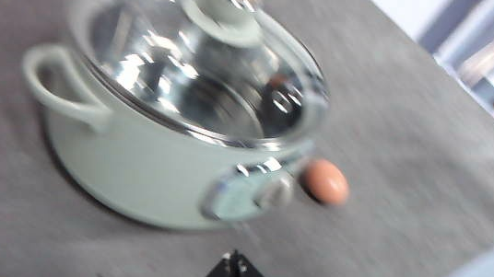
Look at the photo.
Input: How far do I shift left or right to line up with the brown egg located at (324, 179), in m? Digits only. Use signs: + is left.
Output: -0.107
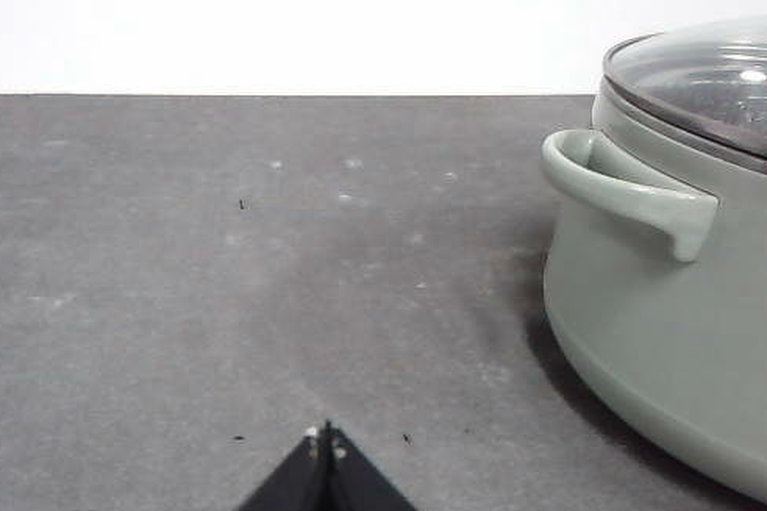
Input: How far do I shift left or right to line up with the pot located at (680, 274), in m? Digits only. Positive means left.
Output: -0.125
